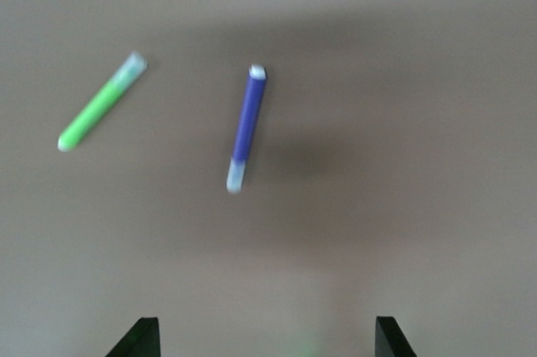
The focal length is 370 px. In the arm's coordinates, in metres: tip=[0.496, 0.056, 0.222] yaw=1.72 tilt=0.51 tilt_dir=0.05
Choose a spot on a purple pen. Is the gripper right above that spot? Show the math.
Purple pen: at (255, 83)
Where the gripper would land: (292, 118)
Offset right in the image ≈ -0.033 m
Offset up in the image ≈ 0.036 m
Image right, in the arm's axes = (cos(yaw), sin(yaw)) = (cos(1.72), sin(1.72)) = (-0.149, 0.989)
Image up, in the arm's axes = (-sin(yaw), cos(yaw)) = (-0.989, -0.149)
Move = offset right × image right + offset up × image up = -0.033 × (-0.149, 0.989) + 0.036 × (-0.989, -0.149) = (-0.031, -0.038) m
Goal = tip + move = (0.496, 0.056) + (-0.031, -0.038) = (0.465, 0.018) m
Length of the move = √((-0.031)² + (-0.038)²) = 0.049 m
Lined up (within 0.02 m)? 0.049 ≥ 0.02, so no
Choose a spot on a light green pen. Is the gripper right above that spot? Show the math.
Light green pen: at (135, 64)
Where the gripper would land: (292, 118)
Offset right in the image ≈ -0.142 m
Offset up in the image ≈ 0.054 m
Image right, in the arm's axes = (cos(yaw), sin(yaw)) = (cos(1.72), sin(1.72)) = (-0.149, 0.989)
Image up, in the arm's axes = (-sin(yaw), cos(yaw)) = (-0.989, -0.149)
Move = offset right × image right + offset up × image up = -0.142 × (-0.149, 0.989) + 0.054 × (-0.989, -0.149) = (-0.032, -0.148) m
Goal = tip + move = (0.496, 0.056) + (-0.032, -0.148) = (0.464, -0.092) m
Length of the move = √((-0.032)² + (-0.148)²) = 0.151 m
Lined up (within 0.02 m)? 0.151 ≥ 0.02, so no
